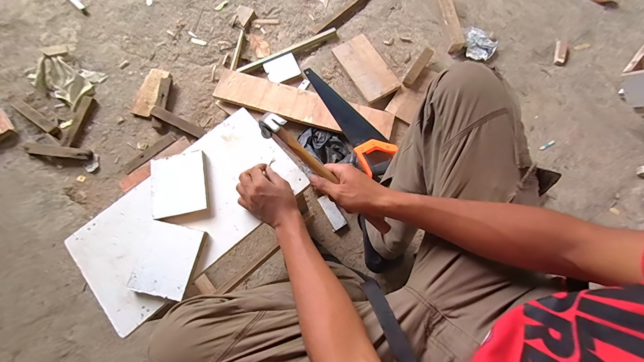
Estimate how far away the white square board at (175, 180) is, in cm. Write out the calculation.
Endpoints: (178, 154), (178, 215)
True size ≈ 11.8 cm
Size in pixels = 215 - 154 = 61 px
Focal length ≈ 280 px
Distance from the camera = focal length * true size / size in pixels = 280 * 11.8 / 61 = 54.2 cm
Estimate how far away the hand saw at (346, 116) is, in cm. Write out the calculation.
Endpoints: (303, 71), (394, 154)
True size ≈ 36.5 cm
Size in pixels = sqrt((394 - 303)^2 + (154 - 71)^2) = 123 px
Distance from the camera = focal length * true size / size in pixels = 280 * 36.5 / 123 = 83.1 cm
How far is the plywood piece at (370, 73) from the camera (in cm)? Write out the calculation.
Endpoints: (348, 40), (386, 96)
True size ≈ 21.5 cm
Size in pixels = sqrt((386 - 348)^2 + (96 - 40)^2) = 68 px
Distance from the camera = focal length * true size / size in pixels = 280 * 21.5 / 68 = 88.5 cm
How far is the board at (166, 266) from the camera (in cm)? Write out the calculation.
Endpoints: (179, 225), (153, 296)
True size ≈ 13.5 cm
Size in pixels = sqrt((179 - 153)^2 + (296 - 225)^2) = 76 px
Distance from the camera = focal length * true size / size in pixels = 280 * 13.5 / 76 = 49.7 cm
